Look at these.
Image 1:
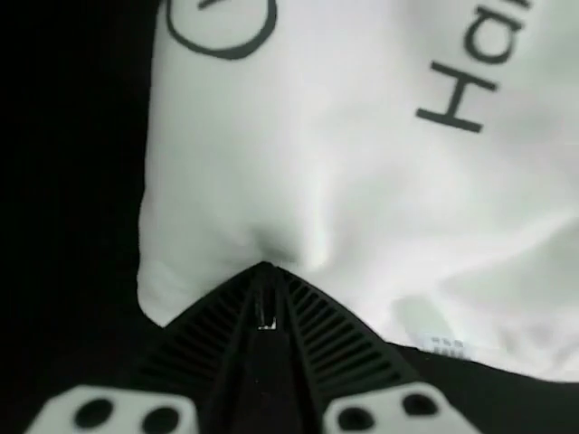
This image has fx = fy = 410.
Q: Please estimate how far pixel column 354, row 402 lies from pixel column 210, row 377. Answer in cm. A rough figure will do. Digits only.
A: 3
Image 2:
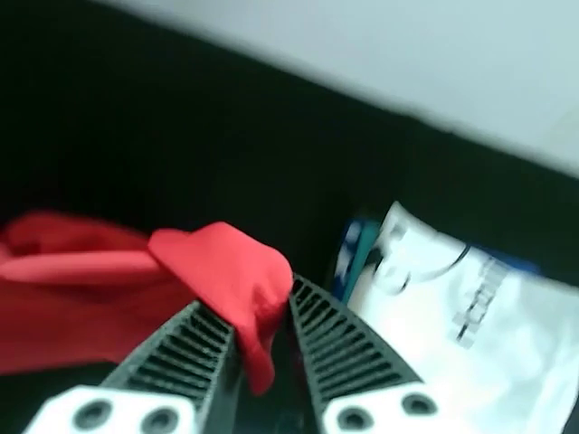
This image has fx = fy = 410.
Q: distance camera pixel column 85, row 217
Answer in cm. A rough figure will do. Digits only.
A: 35
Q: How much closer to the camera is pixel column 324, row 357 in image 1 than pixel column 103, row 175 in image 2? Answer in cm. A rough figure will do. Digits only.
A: 27
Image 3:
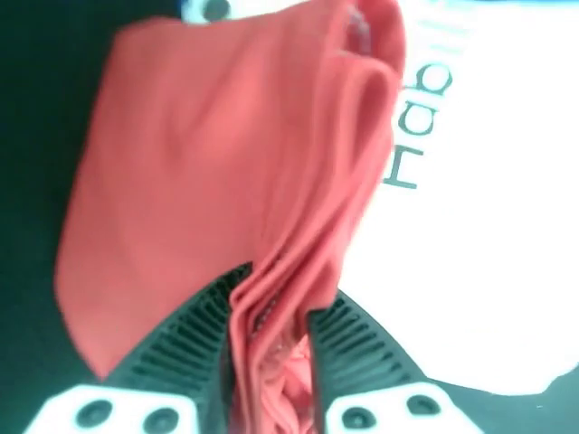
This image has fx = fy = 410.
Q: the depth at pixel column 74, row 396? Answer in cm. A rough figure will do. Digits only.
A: 8
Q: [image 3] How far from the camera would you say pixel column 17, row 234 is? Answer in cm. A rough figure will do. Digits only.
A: 22
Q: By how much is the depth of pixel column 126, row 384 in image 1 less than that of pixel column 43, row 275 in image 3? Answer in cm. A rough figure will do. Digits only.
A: 13
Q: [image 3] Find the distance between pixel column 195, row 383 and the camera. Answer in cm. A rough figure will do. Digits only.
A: 9
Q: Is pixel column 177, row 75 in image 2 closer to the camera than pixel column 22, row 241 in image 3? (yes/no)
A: no
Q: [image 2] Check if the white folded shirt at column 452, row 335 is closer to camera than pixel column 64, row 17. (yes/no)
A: yes
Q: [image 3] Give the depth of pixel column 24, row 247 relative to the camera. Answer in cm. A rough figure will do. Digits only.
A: 22
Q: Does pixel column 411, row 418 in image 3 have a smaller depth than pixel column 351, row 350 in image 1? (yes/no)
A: yes
